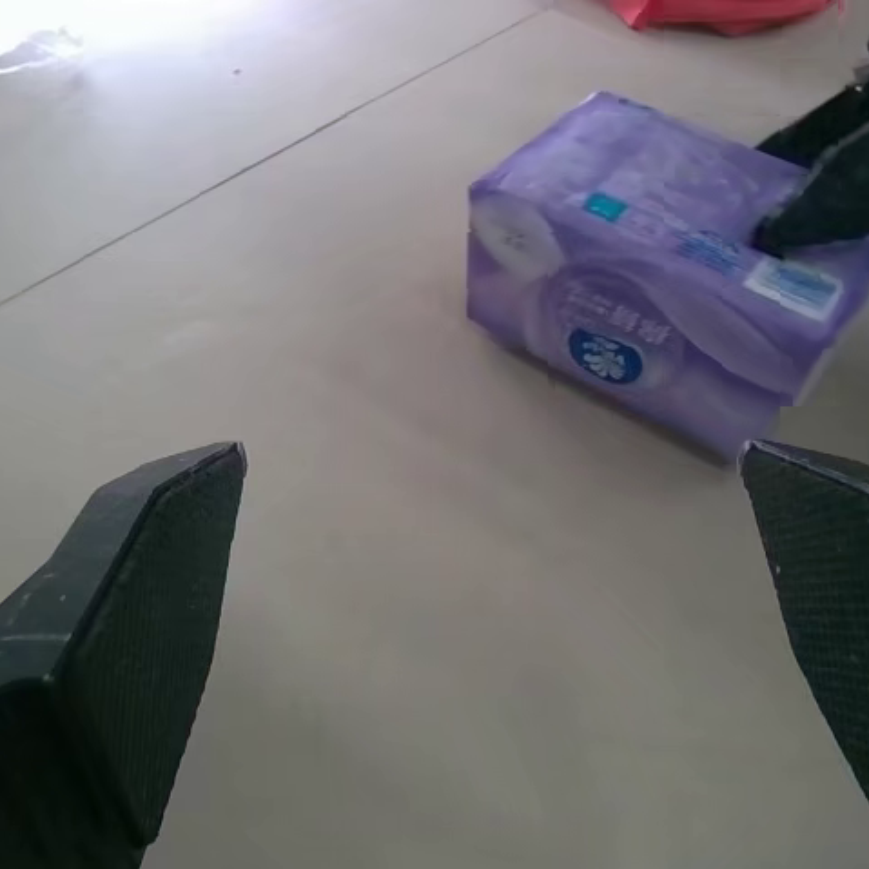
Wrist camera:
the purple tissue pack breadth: 117 mm.
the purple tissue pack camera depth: 215 mm.
